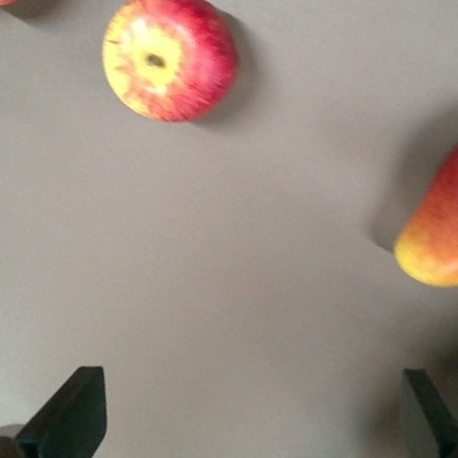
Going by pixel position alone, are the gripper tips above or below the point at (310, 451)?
Above
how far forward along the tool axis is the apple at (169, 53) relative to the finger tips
Approximately 4.3 in
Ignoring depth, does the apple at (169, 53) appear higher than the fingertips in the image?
Yes
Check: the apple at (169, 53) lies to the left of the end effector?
Yes
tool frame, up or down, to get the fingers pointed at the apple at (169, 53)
Up
